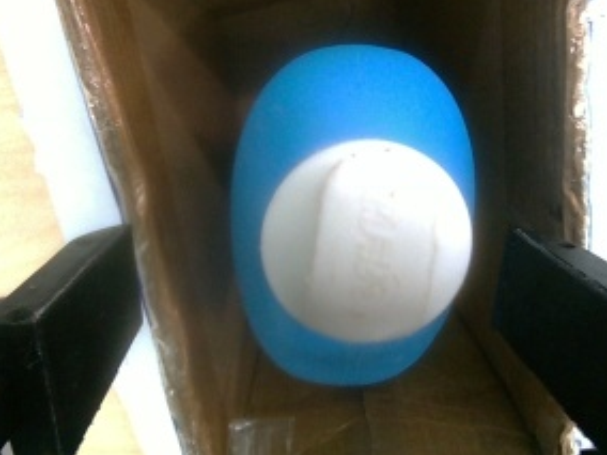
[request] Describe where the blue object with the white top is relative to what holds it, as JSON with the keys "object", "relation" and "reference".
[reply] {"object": "blue object with white top", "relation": "in", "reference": "cardboard box"}
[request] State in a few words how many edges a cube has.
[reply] twelve edges
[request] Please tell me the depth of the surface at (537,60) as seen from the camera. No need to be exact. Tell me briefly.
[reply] From the lens, the surface at (537,60) is about 0.10 m away.
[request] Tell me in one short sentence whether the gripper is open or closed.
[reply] The gripper is open.
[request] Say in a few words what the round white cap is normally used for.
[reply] closing a bottle
